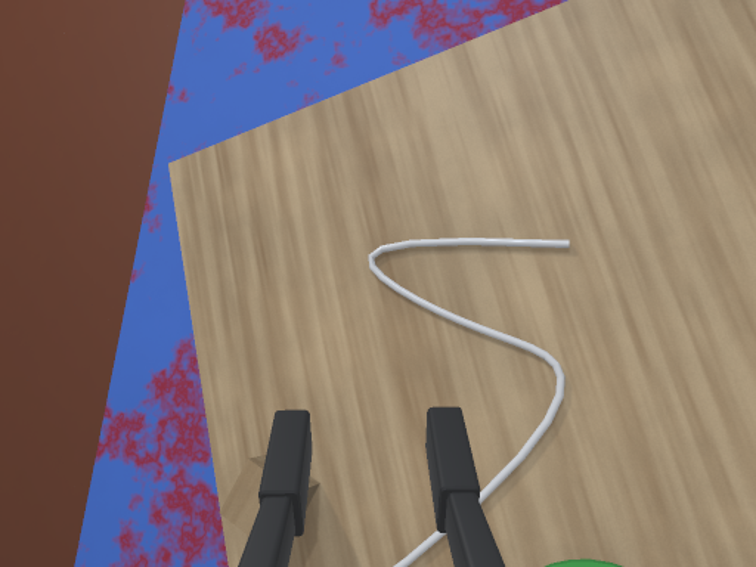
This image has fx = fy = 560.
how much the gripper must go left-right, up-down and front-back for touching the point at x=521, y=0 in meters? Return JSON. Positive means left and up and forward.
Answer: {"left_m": -0.081, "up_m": 0.096, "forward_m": 0.207}
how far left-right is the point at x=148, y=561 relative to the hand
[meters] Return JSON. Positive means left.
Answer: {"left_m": 0.115}
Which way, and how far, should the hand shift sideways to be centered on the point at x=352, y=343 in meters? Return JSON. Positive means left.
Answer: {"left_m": 0.007}
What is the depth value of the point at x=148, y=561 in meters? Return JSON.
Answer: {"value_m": 0.291}
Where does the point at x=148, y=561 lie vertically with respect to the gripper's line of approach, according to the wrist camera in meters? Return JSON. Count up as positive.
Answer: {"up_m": -0.160}
